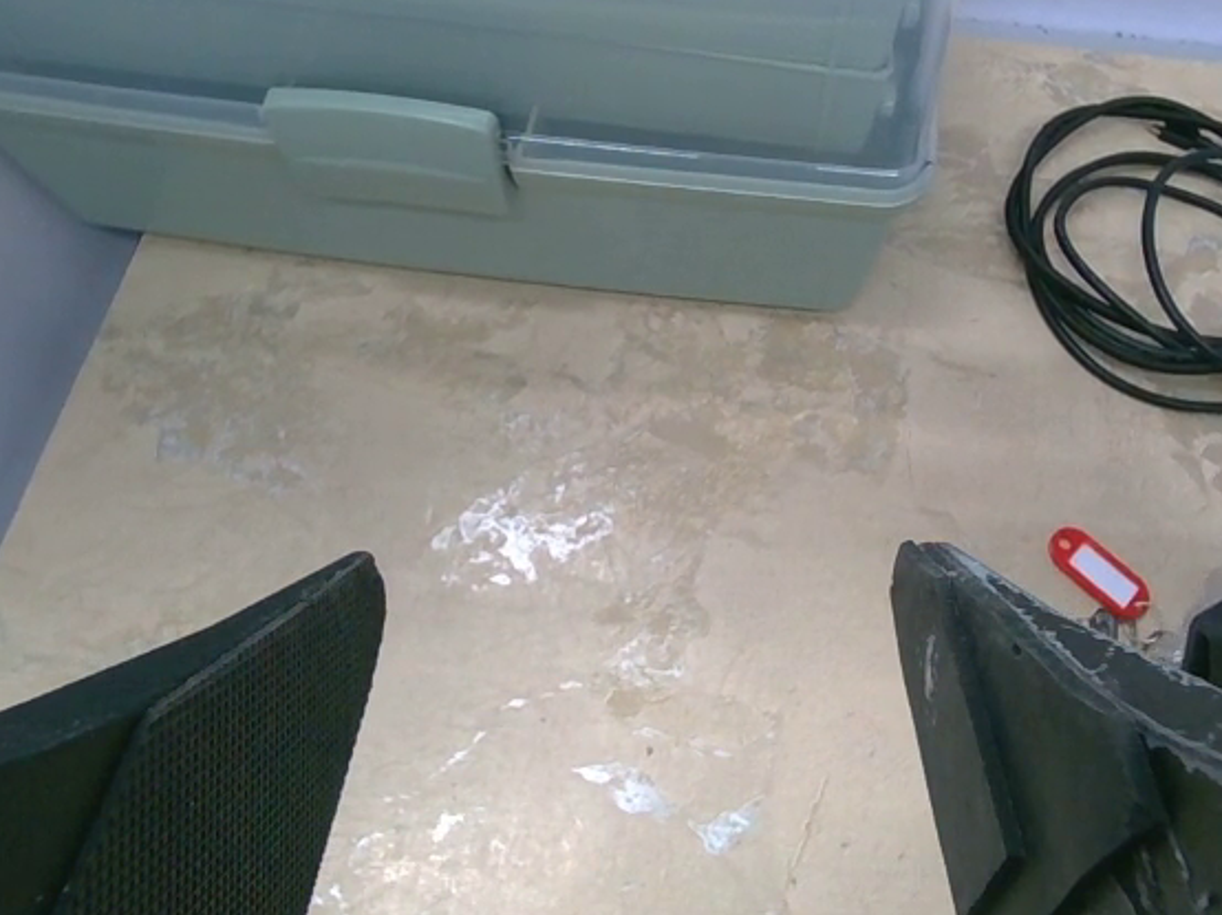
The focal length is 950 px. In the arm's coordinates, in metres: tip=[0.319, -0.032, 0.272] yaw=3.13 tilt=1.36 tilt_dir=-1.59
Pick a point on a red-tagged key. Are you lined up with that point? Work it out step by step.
Red-tagged key: at (1088, 561)
Spot straight below the gripper: (664, 792)
Gap right in the picture ≈ 0.187 m
Gap up in the picture ≈ 0.095 m
Picture right, in the arm's axes = (cos(yaw), sin(yaw)) = (cos(3.13), sin(3.13)) = (-1.000, 0.012)
Picture up, in the arm's axes = (-sin(yaw), cos(yaw)) = (-0.012, -1.000)
Move = gap right × picture right + gap up × picture up = 0.187 × (-1.000, 0.012) + 0.095 × (-0.012, -1.000) = (-0.188, -0.093) m
Target = tip + move = (0.319, -0.032) + (-0.188, -0.093) = (0.131, -0.125) m
Length of the move = √((-0.188)² + (-0.093)²) = 0.210 m
Lined up (within 0.02 m)? 0.210 ≥ 0.02, so no
